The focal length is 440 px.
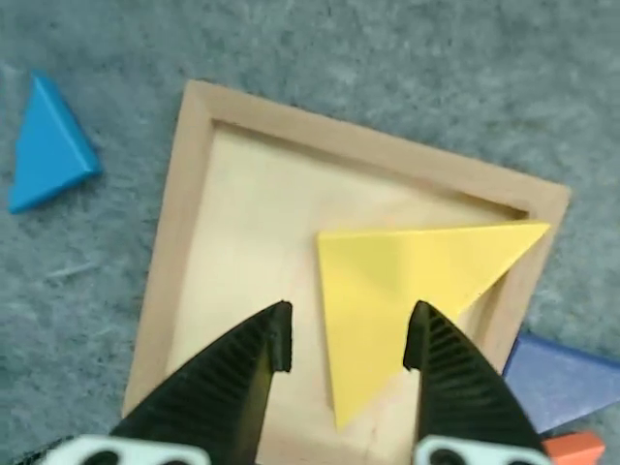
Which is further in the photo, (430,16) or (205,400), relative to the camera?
(430,16)

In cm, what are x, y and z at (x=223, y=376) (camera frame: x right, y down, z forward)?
(-2.0, 3.0, 9.2)

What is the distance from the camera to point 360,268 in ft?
0.465

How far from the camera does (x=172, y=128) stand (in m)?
0.146

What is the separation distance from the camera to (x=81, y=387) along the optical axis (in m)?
0.168

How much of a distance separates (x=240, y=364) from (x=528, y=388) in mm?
101

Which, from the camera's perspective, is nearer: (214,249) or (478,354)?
(478,354)

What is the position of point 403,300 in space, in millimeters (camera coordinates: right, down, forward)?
(27, 22, 141)

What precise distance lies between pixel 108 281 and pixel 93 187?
0.112ft

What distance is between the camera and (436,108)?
138 millimetres

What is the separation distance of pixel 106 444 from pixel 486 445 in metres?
0.063

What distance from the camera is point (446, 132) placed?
0.139 m

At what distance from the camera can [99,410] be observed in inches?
6.66

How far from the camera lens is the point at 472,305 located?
0.143m

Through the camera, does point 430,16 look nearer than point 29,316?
Yes

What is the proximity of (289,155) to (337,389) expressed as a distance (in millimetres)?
82

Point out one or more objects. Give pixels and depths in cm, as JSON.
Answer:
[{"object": "square wooden tray", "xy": [174, 243], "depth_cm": 14.9}, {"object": "yellow triangle", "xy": [406, 272], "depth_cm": 14.0}]

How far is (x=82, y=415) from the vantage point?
0.559 ft
